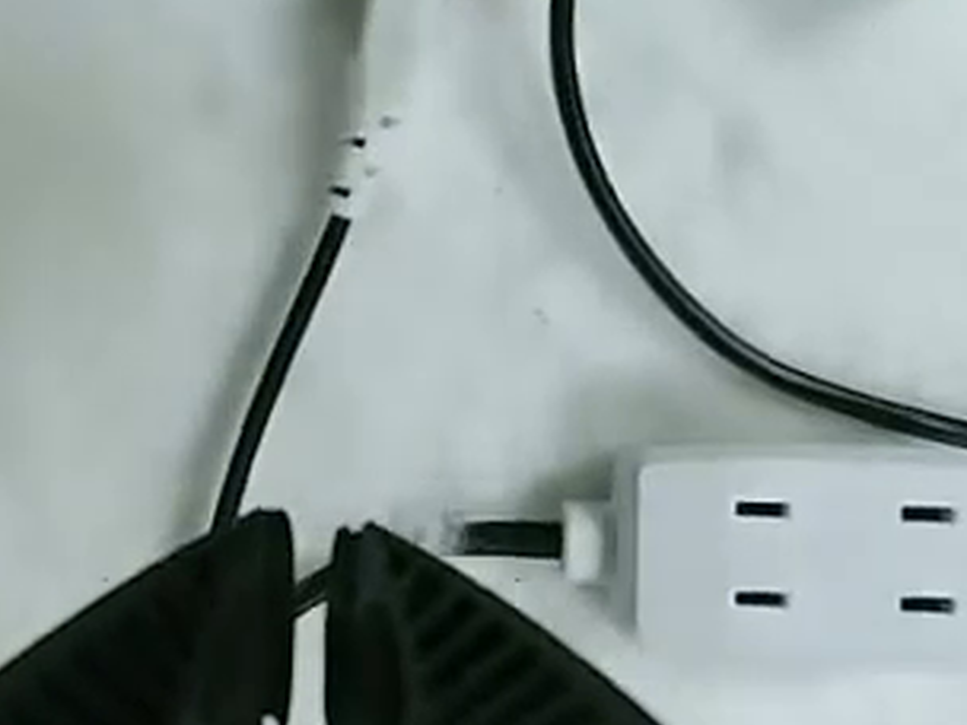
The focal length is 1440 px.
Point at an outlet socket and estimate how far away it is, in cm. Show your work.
Location: (806, 554)
Edges: (776, 446), (776, 678)
Size in the image = 678 - 446 = 232 px
True size: about 3.1 cm
Depth = focal length * true size / size in the image = 1440 * 3.1 / 232 = 19.2 cm
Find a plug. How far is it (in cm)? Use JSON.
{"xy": [389, 27], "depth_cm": 19.2}
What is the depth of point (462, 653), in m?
0.114
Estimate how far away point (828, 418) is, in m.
0.212
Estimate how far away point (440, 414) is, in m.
0.209
